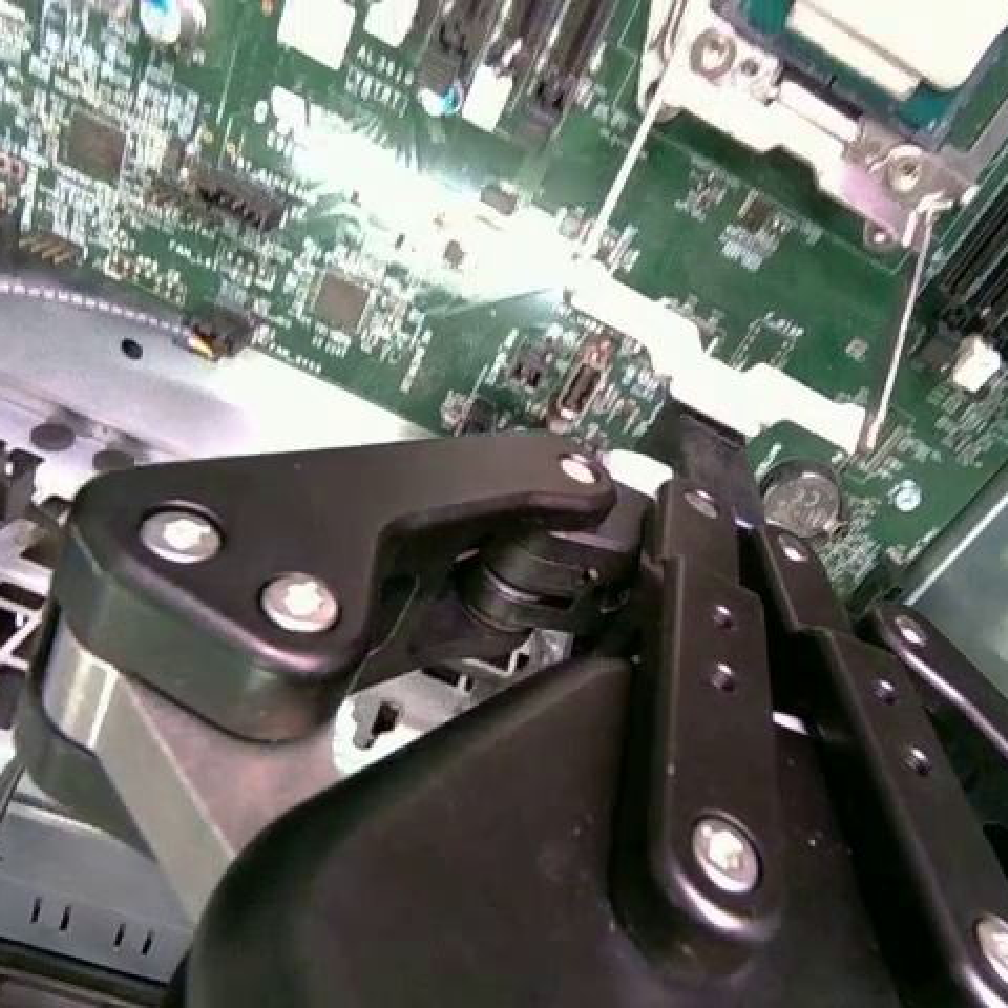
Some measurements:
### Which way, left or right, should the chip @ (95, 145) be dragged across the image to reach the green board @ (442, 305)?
Right

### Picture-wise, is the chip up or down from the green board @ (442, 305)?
Up

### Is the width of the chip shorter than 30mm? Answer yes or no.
Yes

